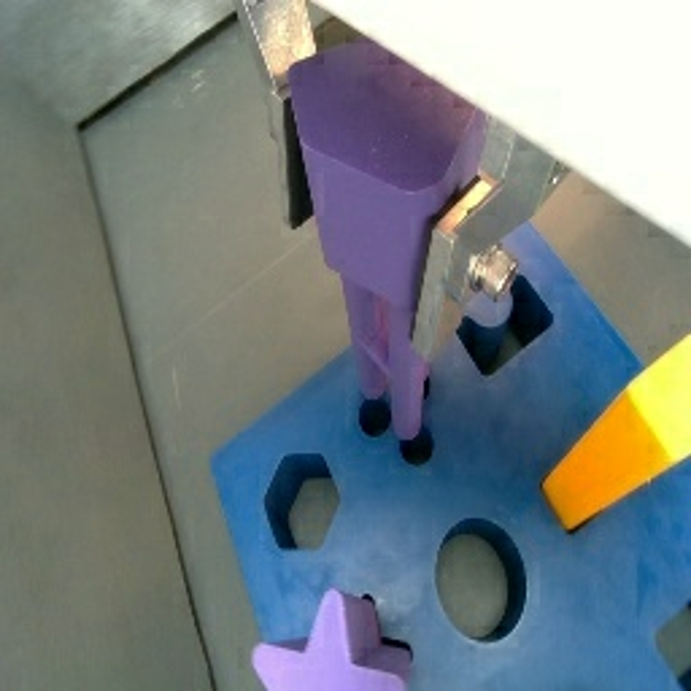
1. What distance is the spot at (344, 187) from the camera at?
123 millimetres
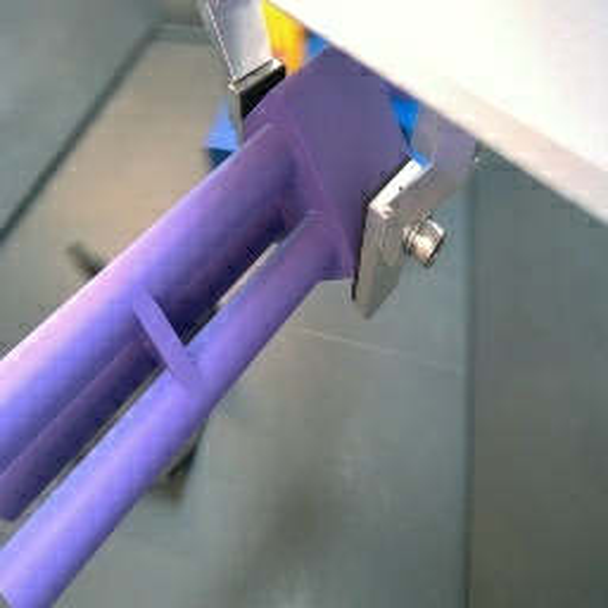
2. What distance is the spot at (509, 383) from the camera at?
272 millimetres
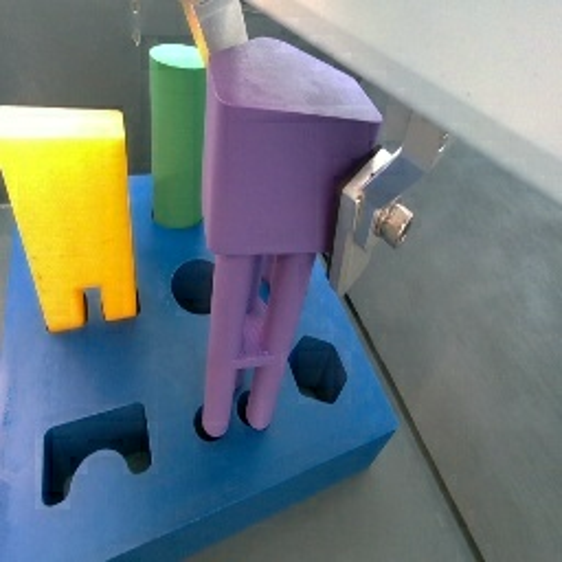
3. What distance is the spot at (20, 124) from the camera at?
150 millimetres
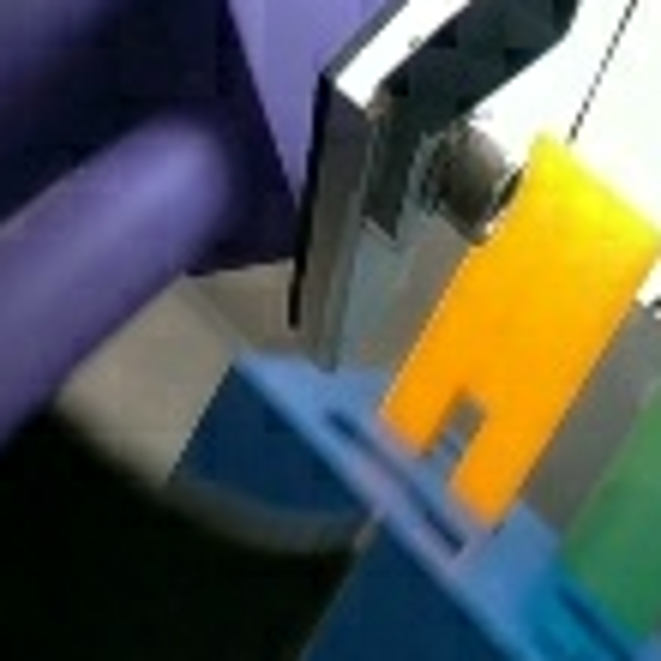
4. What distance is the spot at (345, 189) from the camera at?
108 millimetres
